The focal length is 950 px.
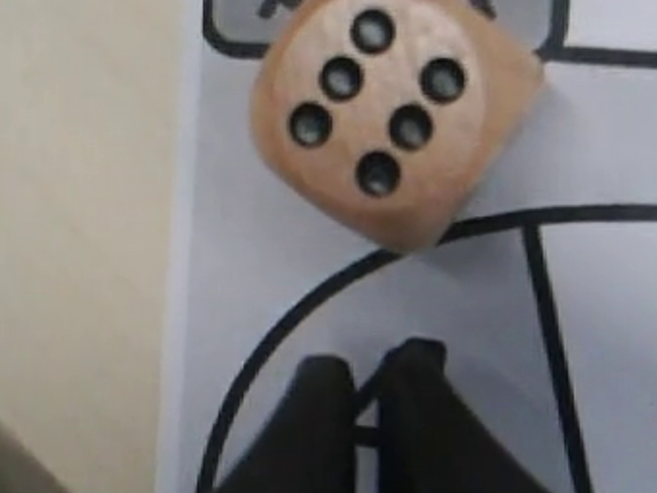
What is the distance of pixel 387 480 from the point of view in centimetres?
10.6

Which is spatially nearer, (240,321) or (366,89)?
(366,89)

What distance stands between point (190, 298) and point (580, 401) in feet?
0.198

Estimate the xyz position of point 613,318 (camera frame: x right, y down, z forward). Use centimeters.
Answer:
(4.0, 1.0, 13.6)

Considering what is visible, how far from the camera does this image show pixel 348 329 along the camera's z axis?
14.4 cm

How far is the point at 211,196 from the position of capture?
0.147 m

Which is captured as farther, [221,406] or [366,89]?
[221,406]

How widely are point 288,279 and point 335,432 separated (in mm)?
53

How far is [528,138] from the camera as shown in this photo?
13.6cm

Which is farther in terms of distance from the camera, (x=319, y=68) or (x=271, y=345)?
(x=271, y=345)

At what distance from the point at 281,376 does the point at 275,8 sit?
0.056 meters

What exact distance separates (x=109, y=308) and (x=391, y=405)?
0.216 feet

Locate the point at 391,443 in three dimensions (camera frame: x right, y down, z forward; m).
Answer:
(0.006, 0.020, 0.099)

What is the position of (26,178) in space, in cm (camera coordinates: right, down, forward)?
(-4.9, -1.1, 15.3)

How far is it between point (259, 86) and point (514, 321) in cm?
5.3

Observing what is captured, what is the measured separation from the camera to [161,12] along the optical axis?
0.477 feet

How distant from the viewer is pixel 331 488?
0.279 ft

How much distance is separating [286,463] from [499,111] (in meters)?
0.047

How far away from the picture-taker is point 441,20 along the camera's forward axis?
0.108m

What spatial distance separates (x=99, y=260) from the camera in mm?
152

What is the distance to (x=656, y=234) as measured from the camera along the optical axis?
0.438ft
